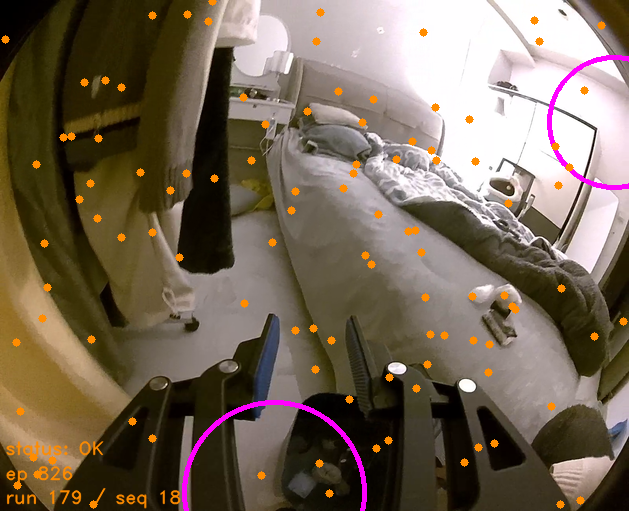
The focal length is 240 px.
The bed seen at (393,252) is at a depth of 19.9 in.
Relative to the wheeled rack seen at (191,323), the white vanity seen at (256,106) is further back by 22.9 in.
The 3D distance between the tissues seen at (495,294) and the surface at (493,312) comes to 3.0 in.
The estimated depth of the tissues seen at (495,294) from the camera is 15.5 in.
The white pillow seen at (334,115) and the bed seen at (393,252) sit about 46.9 in from each other.
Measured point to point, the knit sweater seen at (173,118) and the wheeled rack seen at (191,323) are 25.4 in apart.
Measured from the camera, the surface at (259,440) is 18.6 in away.
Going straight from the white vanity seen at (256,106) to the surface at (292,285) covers 44.0 in.
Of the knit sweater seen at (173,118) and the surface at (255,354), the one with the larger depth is the knit sweater seen at (173,118).
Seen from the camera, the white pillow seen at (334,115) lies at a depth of 51.4 in.
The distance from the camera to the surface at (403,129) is 67.9 in.
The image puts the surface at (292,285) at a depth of 38.0 in.
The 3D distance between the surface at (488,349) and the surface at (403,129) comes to 76.9 in.
